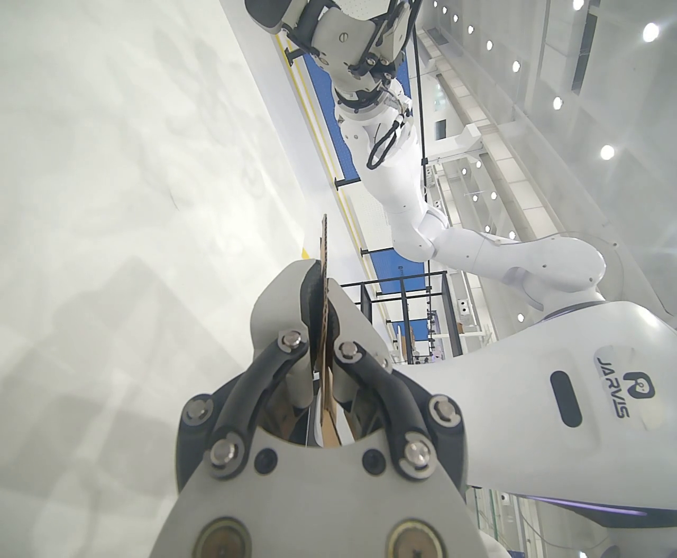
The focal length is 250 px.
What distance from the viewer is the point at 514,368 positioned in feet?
1.210

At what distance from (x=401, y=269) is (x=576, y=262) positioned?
365.5 centimetres

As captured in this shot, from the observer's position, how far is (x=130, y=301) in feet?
0.658

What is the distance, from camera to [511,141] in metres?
4.744

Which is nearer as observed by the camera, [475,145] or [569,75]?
[569,75]

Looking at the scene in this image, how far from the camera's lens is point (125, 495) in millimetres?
172

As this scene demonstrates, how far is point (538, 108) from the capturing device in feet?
13.201

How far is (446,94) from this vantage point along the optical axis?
17.893ft

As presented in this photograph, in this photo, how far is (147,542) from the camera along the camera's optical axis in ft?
0.585

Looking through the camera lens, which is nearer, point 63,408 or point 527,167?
point 63,408

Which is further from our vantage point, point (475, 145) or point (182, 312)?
point (475, 145)

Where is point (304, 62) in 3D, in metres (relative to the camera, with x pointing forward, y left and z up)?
(2.321, 0.178, 2.112)

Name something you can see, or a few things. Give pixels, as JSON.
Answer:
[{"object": "cardboard", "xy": [322, 248]}]

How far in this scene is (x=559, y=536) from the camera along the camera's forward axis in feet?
10.622

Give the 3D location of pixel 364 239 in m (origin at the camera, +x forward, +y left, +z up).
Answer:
(4.226, -0.675, 0.744)

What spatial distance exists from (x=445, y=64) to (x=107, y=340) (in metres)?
7.993

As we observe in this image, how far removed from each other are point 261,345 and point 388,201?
0.387 meters

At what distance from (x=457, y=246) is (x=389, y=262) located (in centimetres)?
370.7
